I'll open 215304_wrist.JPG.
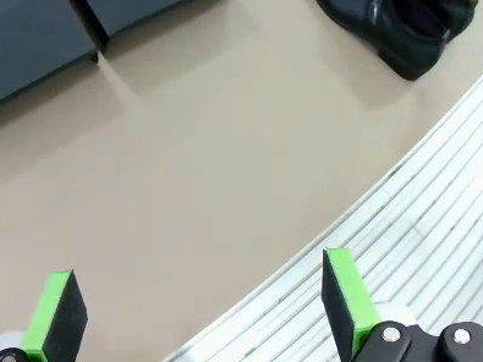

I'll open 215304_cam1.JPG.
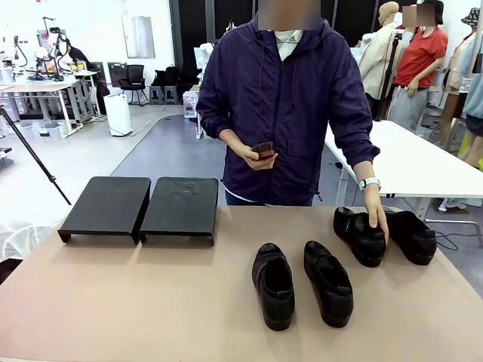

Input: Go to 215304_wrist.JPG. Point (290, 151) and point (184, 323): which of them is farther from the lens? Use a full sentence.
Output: Of point (290, 151) and point (184, 323), the more remote from the camera is point (290, 151).
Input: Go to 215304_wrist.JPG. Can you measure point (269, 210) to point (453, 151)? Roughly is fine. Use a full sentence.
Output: The direct distance between point (269, 210) and point (453, 151) works out to 46 cm.
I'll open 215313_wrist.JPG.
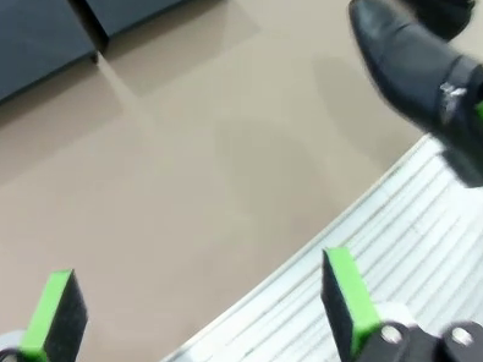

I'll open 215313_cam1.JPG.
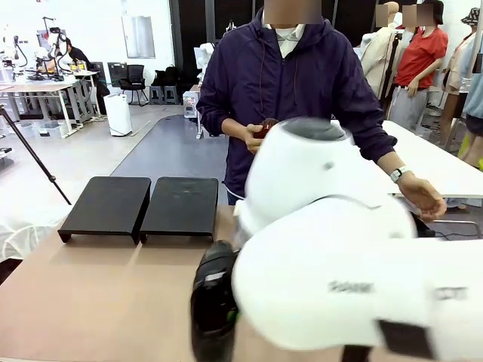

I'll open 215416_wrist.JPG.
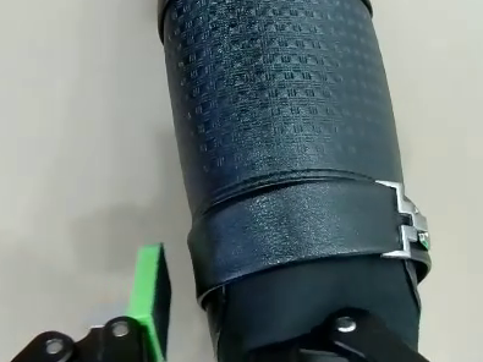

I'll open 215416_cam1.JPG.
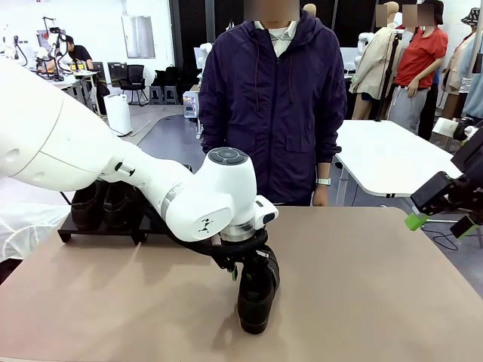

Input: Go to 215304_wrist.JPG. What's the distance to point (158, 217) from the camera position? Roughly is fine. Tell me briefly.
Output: Point (158, 217) lies at roughly 51 cm from the camera.
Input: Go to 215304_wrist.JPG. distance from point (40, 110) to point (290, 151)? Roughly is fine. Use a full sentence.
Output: The actual distance between point (40, 110) and point (290, 151) is close to 33 cm.
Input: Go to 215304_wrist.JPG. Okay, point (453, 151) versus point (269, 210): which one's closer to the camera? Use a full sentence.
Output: Measured from the camera, the closer of point (453, 151) and point (269, 210) is point (269, 210).
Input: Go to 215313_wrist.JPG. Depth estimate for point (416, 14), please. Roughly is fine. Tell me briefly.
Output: The range from the camera to point (416, 14) is 71 cm.
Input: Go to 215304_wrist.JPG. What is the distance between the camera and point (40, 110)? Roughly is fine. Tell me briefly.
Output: From the lens, point (40, 110) is about 52 cm away.
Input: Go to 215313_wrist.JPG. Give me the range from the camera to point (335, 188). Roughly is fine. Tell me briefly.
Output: The photo places point (335, 188) at a depth of 57 cm.
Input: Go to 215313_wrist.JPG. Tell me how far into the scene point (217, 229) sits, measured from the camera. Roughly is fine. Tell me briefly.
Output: Along the camera's viewing axis, point (217, 229) is 52 cm out.
